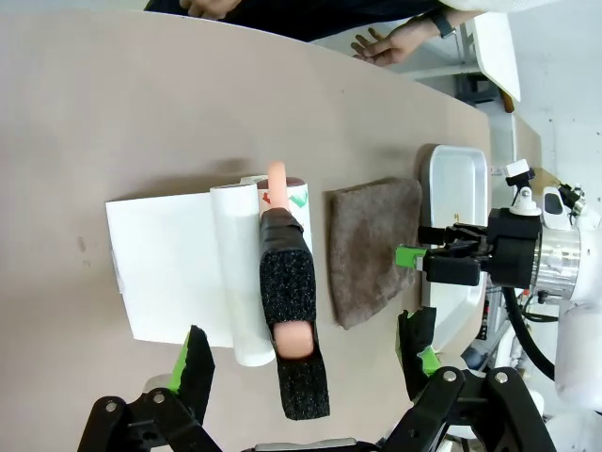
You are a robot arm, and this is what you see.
**Which is closest to the camera between point (426,283) and point (488,335)?**
point (426,283)

**Tell me the distance from the viewpoint to point (492,24). No need to be exact.**
86 centimeters

**Point (441,137) nearer to the lens than point (345,423)?**
no

